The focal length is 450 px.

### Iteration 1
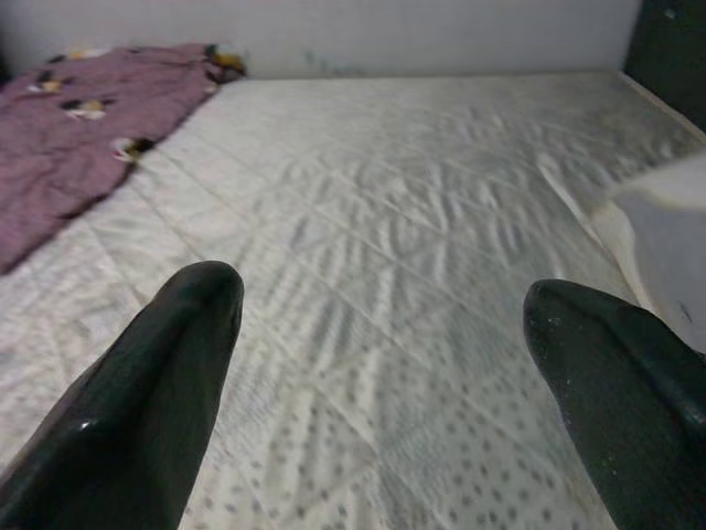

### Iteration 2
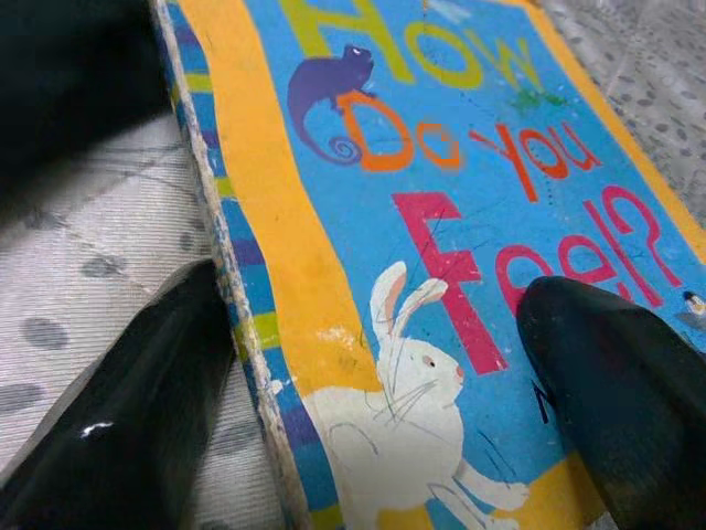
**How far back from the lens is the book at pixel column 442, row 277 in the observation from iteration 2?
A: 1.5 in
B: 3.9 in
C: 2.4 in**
B: 3.9 in

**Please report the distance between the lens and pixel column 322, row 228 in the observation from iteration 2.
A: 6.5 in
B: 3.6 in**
B: 3.6 in

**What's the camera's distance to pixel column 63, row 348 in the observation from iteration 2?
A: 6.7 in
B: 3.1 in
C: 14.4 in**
B: 3.1 in

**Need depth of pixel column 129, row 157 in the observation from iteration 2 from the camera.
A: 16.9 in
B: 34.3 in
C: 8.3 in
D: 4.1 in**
D: 4.1 in

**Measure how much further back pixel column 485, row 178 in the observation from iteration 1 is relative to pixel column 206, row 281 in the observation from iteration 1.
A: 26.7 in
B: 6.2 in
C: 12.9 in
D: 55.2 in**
A: 26.7 in

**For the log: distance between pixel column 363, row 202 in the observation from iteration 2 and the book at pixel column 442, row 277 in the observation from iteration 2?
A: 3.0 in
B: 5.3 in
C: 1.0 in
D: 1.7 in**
C: 1.0 in

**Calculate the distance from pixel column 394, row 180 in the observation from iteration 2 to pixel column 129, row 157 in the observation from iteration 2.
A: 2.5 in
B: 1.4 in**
A: 2.5 in

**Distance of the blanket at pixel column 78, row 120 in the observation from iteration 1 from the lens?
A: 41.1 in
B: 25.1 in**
A: 41.1 in

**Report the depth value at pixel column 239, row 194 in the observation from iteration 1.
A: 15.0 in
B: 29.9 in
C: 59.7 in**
B: 29.9 in

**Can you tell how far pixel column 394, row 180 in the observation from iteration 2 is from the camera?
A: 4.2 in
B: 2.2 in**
A: 4.2 in

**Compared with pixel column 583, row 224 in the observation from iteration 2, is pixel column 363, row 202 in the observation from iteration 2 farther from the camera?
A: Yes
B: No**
B: No

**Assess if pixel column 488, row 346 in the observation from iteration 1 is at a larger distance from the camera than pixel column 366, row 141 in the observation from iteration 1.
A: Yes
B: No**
B: No

